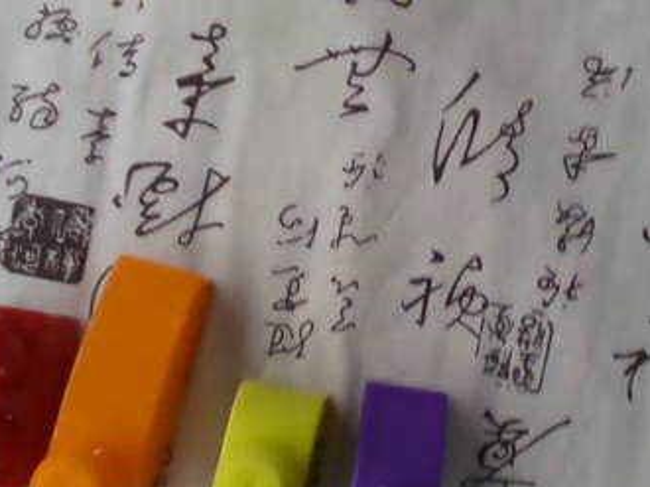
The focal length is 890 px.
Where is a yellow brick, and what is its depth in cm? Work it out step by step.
Location: (264, 470)
Edge pixels: (220, 461), (312, 483)
Size in pixels = sqrt((312 - 220)^2 + (483 - 461)^2) = 95 px
Physical size: about 3.2 cm
Distance = focal length * physical size / size in pixels = 890 * 3.2 / 95 = 30.0 cm
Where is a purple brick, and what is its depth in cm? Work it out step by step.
Location: (398, 476)
Edge pixels: (356, 474), (440, 486)
Size in pixels = sqrt((440 - 356)^2 + (486 - 474)^2) = 85 px
Physical size: about 2.9 cm
Distance = focal length * physical size / size in pixels = 890 * 2.9 / 85 = 30.4 cm
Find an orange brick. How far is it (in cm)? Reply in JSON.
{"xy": [125, 393], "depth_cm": 30.4}
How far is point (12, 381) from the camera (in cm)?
29.4
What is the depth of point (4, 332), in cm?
28.9
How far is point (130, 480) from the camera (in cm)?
30.1
